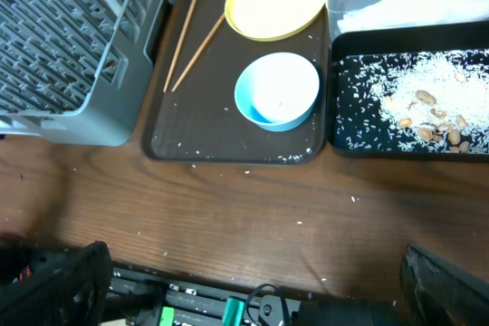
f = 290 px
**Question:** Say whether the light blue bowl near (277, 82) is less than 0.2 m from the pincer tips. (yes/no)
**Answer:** No.

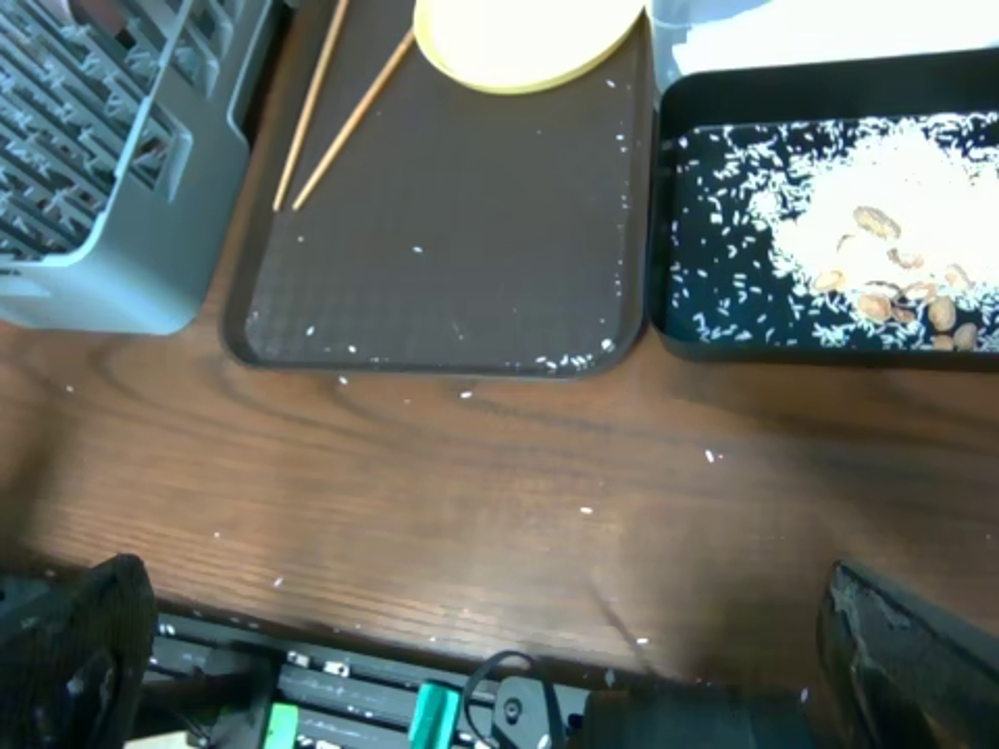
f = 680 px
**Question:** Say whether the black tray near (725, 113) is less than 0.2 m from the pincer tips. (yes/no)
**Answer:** No.

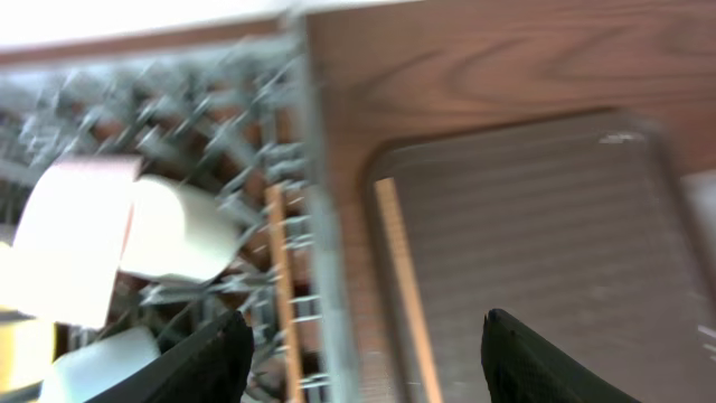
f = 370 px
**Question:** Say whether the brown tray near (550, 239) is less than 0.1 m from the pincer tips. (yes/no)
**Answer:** No.

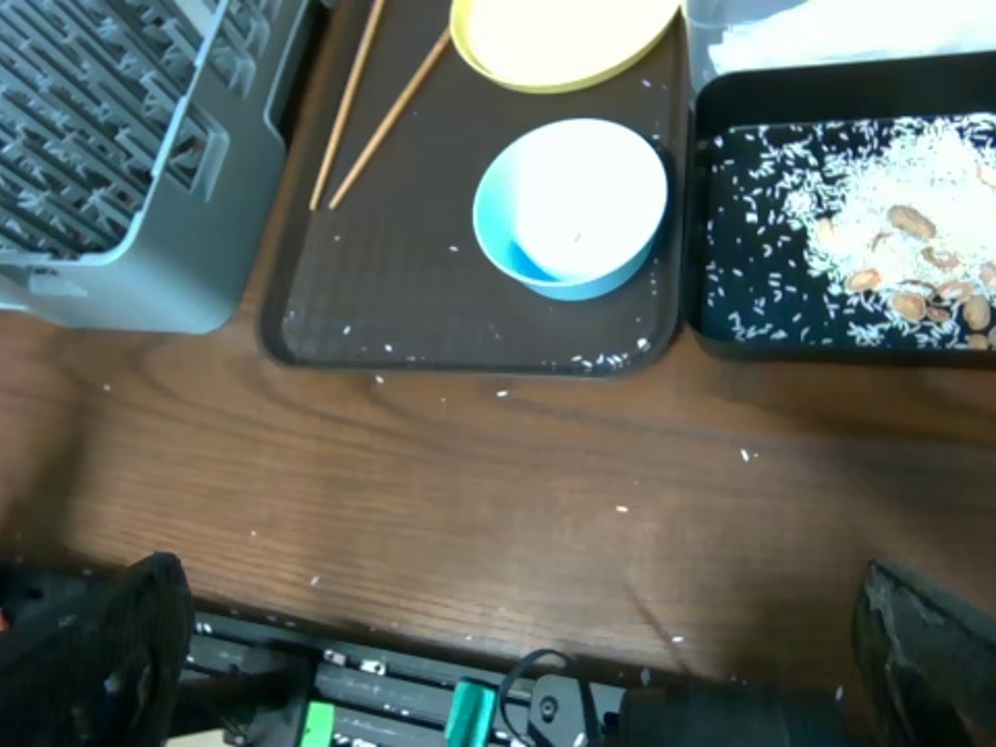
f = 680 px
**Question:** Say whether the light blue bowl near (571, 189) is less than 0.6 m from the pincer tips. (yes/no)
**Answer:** Yes.

